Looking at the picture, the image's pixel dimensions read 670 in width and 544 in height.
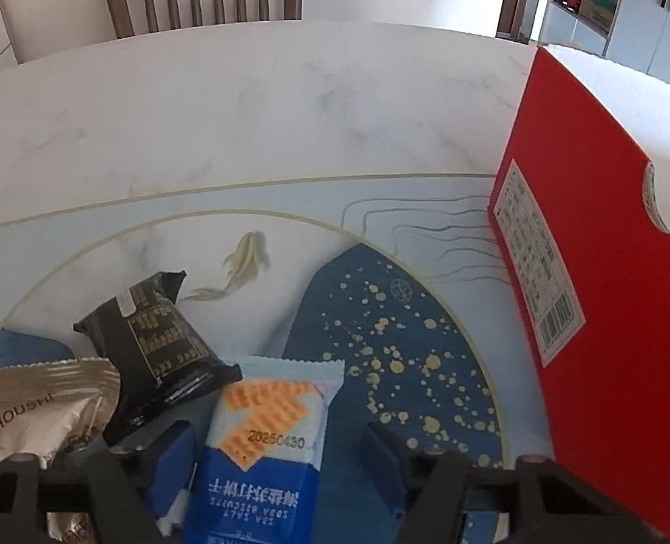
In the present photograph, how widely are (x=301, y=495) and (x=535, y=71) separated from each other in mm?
208

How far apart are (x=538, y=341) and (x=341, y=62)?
0.30m

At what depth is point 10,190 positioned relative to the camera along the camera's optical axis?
256mm

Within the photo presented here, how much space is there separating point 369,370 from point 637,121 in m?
0.20

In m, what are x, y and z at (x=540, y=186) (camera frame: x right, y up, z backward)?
(0.096, 0.042, -0.194)

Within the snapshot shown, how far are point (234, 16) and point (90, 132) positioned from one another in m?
0.85

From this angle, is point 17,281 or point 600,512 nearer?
point 600,512

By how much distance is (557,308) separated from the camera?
0.18m

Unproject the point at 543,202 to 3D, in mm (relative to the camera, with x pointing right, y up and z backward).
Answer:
(96, 34, -192)

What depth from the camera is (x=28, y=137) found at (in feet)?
0.98

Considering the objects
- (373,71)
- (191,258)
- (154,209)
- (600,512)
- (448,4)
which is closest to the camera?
(600,512)

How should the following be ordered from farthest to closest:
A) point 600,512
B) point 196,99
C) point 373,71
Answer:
1. point 373,71
2. point 196,99
3. point 600,512

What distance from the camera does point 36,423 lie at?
123mm

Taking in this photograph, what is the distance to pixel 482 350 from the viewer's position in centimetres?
19.9

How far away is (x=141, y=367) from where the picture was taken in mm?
147

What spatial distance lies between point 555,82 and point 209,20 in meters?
1.03

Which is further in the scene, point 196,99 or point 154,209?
point 196,99

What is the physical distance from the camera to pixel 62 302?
0.652 ft

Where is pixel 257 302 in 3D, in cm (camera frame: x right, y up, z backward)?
(-3.6, -1.4, -20.7)

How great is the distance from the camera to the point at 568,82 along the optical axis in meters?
0.16

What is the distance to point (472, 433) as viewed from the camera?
0.17 m

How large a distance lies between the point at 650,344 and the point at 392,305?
0.12 m

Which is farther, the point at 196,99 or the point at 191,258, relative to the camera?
the point at 196,99
